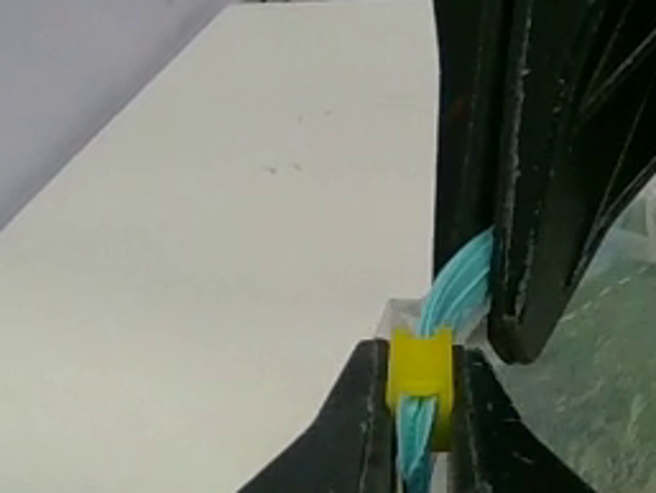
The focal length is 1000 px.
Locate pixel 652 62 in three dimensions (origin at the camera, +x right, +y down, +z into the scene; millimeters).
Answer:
(55, -31, 164)

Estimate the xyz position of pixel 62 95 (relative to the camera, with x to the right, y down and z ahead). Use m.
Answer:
(-0.209, -0.120, 0.821)

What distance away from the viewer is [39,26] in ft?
2.617

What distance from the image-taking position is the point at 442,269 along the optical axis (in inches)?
5.87

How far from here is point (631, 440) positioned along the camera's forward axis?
19.9cm

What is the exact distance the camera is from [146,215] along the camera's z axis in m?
0.716

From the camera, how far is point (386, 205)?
2.040 feet

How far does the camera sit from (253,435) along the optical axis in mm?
518

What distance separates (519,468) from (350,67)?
694 mm

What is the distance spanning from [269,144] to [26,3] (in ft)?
0.732

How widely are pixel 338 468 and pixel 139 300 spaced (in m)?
0.555

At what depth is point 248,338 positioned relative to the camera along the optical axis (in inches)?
22.72

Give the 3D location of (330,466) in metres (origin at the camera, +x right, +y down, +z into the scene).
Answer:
(0.000, 0.022, 0.099)

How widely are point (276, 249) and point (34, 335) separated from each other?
0.540ft

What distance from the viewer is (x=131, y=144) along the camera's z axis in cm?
80.4

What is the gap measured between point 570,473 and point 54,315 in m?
0.604

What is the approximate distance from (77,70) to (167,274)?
258 mm

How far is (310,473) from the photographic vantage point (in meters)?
0.097
